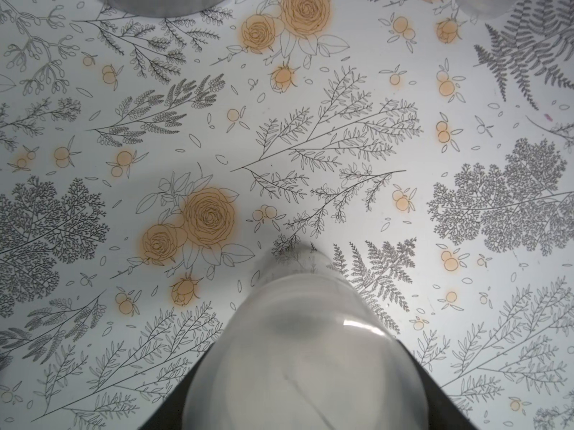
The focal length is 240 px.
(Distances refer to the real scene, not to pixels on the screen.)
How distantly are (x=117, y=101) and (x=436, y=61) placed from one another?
25.7cm

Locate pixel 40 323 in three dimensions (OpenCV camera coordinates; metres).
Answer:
(-0.187, 0.077, 0.197)

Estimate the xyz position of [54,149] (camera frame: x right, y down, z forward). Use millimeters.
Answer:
(-178, -48, 198)

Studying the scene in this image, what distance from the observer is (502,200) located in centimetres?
18.5

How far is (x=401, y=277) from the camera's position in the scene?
0.187 m

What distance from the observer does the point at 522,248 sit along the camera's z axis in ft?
0.605

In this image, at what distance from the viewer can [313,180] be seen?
19.1cm

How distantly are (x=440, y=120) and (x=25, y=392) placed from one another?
0.377 m

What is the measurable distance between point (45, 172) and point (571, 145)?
42.1cm

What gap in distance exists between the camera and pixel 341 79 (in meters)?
0.191

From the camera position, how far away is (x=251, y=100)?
0.194m

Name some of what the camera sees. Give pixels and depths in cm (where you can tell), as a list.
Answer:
- short frosted jar (301, 320)
- counter (383, 123): 19.0 cm

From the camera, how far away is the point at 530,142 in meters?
0.185

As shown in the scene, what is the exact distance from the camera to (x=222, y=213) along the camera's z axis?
193 millimetres

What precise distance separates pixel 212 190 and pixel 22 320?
0.556 ft
